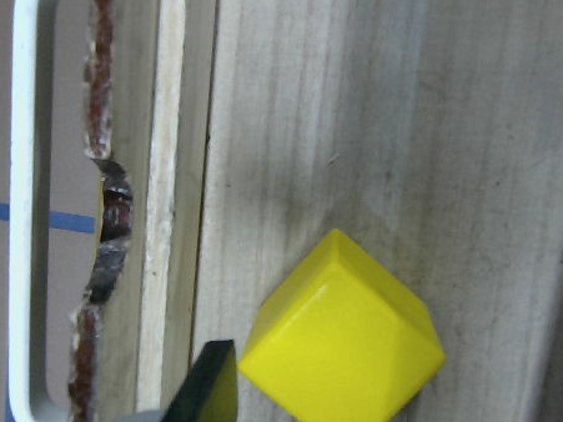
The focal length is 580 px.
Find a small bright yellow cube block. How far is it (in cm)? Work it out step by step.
Location: (342, 346)
Edges: (286, 409), (399, 282)
Apparent size = sqrt((399 - 286)^2 + (409 - 282)^2) = 170 px
Real size: about 6.1 cm
Distance from the camera = focal length * real size / apparent size = 580 * 6.1 / 170 = 20.8 cm
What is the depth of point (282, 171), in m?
0.237
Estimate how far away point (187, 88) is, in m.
0.198
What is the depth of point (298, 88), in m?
0.231
